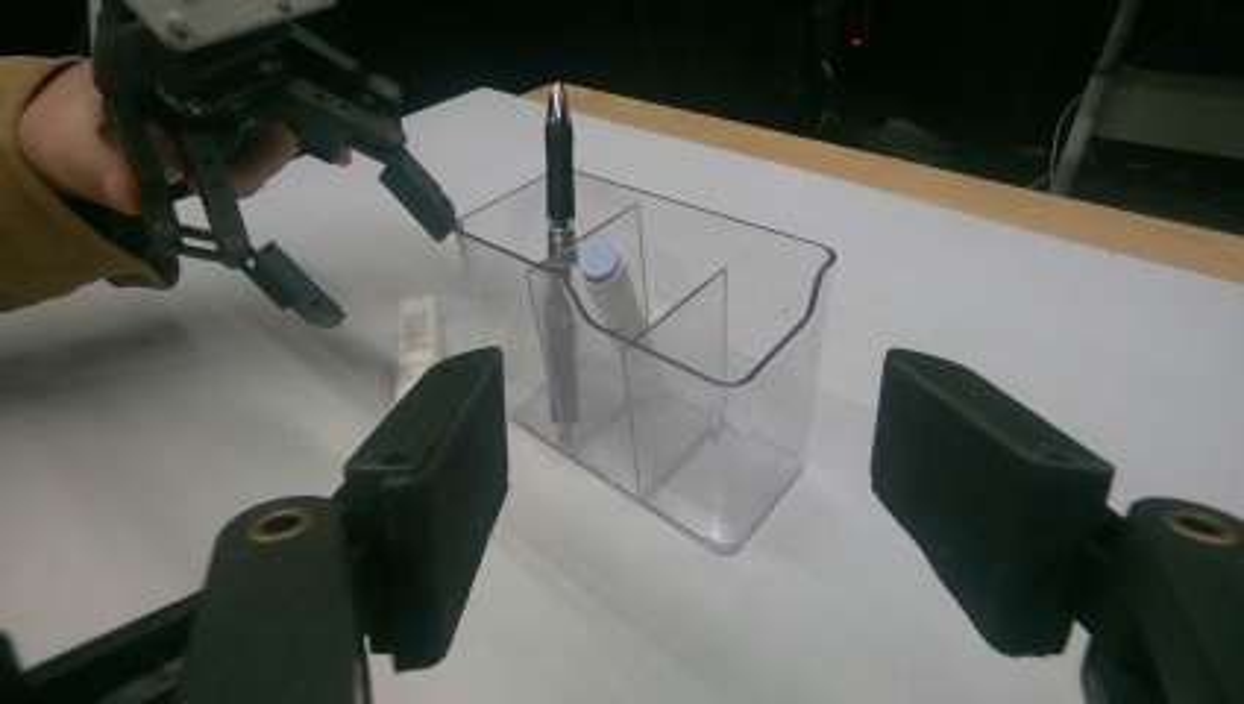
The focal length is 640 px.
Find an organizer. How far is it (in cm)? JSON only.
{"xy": [679, 400], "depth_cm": 19.8}
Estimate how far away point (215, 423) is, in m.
0.314
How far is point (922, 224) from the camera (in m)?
0.408
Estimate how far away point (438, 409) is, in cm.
7.9
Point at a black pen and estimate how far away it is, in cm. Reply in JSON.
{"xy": [558, 133], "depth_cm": 25.4}
